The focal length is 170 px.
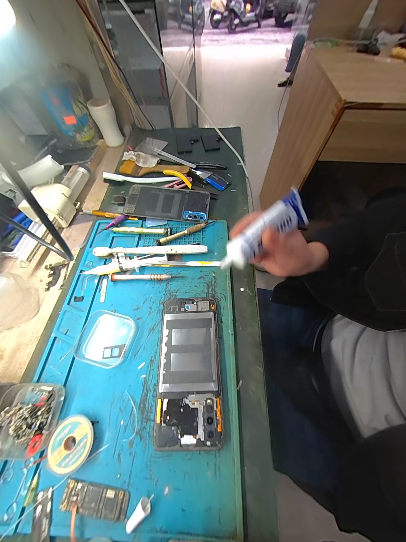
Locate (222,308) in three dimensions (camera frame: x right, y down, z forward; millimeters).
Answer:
(28, 54, 251)

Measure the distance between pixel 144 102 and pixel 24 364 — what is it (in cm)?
115.2

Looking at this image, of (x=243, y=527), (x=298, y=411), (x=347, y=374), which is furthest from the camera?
(x=298, y=411)

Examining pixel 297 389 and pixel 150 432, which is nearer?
pixel 150 432

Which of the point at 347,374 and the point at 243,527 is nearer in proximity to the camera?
the point at 243,527

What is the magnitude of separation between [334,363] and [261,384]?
0.694 feet

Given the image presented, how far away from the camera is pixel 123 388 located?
0.686 ft

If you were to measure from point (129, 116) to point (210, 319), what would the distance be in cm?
54.7

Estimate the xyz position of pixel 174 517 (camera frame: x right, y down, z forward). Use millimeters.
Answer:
(-26, 228, 161)

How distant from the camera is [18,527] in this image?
0.159 metres

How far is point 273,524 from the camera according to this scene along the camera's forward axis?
0.529ft

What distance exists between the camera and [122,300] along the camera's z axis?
0.260 m

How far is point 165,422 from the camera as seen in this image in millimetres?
187

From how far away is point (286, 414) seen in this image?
36.3cm

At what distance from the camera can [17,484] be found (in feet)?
0.575

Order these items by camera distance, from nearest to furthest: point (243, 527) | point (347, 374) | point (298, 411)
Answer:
point (243, 527) < point (347, 374) < point (298, 411)

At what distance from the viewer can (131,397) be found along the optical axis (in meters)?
0.205

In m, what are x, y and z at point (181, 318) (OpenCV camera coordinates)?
(-0.030, 0.065, 0.236)

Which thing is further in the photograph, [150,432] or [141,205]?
[141,205]

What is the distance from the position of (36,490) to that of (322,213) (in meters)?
1.633

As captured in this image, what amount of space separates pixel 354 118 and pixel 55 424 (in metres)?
0.896

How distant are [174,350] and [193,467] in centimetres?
11.1

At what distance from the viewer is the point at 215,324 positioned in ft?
0.763
